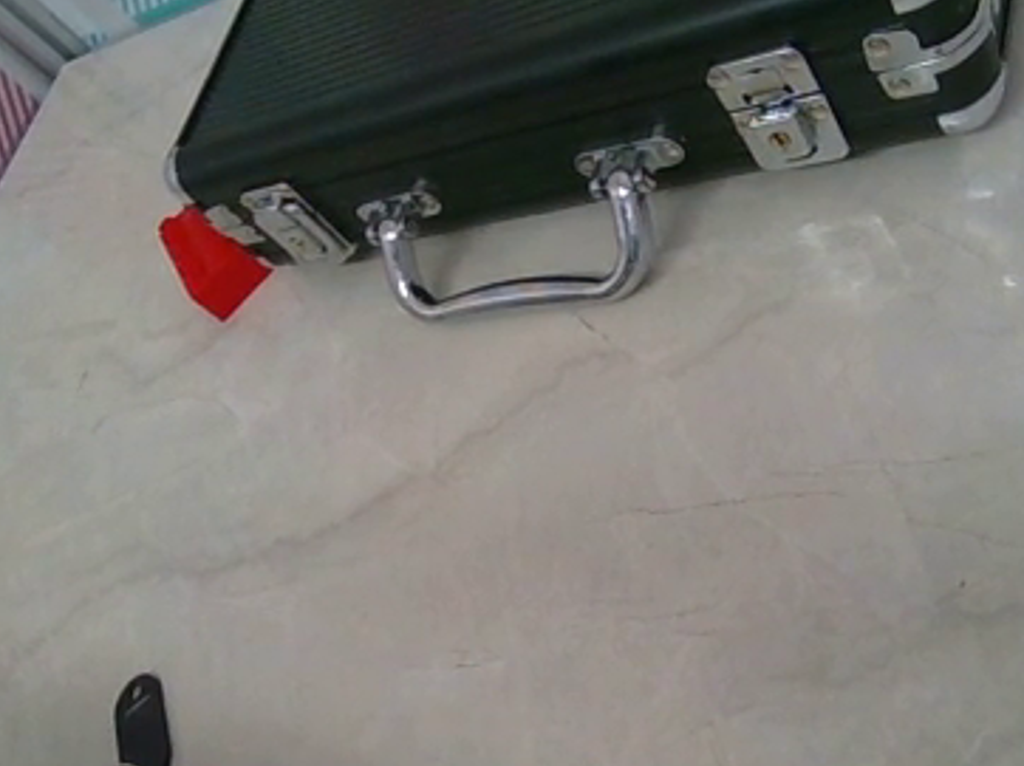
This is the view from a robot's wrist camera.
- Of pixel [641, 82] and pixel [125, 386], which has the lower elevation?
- Pixel [125, 386].
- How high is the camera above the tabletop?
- About 23.8 cm.
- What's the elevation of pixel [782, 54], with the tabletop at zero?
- About 5.1 cm.
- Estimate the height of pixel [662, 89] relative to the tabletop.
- About 4.9 cm.
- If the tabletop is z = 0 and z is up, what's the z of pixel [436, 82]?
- About 6.5 cm.
